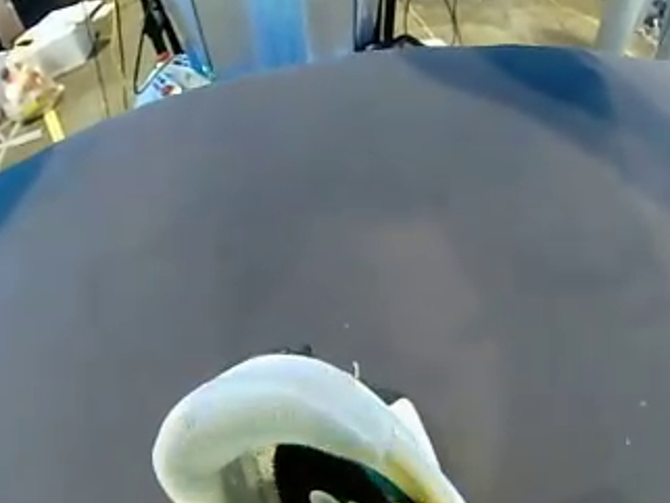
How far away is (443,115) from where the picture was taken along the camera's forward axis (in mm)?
270

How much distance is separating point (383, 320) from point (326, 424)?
0.116 meters

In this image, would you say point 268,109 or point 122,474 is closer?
point 122,474

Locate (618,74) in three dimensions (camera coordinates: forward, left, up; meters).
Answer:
(0.299, -0.228, 0.165)

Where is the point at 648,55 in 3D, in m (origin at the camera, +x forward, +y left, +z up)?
(1.544, -1.371, 1.017)

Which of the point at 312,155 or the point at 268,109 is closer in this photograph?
the point at 312,155

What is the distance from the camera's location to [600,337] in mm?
191

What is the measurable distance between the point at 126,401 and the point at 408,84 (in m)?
0.258

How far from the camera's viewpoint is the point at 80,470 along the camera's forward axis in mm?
179

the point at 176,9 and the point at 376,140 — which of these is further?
the point at 176,9

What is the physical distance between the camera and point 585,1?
1.810 metres

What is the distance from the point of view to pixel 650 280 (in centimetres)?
20.5

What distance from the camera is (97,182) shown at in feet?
0.884

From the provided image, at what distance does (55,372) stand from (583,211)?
31.6 cm

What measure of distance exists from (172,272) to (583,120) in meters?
0.282

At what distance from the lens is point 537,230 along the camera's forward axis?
22.4 centimetres

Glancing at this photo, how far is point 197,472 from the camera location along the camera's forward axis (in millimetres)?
90

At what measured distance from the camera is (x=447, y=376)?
0.189m

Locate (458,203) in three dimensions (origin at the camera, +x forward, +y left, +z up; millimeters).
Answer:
(235, -66, 28)

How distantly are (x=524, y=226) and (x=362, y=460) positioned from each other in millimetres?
174

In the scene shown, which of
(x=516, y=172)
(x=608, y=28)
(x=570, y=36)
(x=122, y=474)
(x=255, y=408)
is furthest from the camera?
(x=570, y=36)

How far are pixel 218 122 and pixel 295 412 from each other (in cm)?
23.9

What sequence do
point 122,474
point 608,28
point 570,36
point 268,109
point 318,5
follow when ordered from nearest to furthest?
point 122,474, point 268,109, point 318,5, point 608,28, point 570,36
